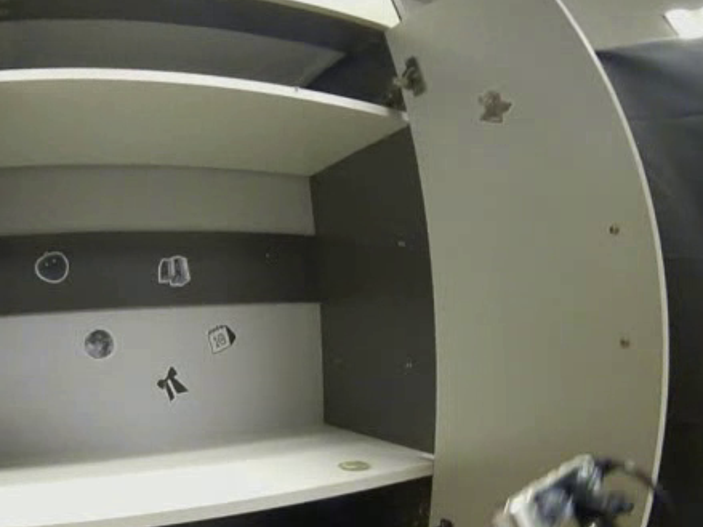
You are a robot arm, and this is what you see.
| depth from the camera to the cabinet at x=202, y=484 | 43 centimeters |
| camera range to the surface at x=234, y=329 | 71 centimeters |
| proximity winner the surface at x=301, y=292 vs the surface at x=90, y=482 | The surface at x=90, y=482 |
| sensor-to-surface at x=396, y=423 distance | 61 centimeters |
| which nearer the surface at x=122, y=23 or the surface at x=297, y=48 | The surface at x=122, y=23 |
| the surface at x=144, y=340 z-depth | 64 centimeters |
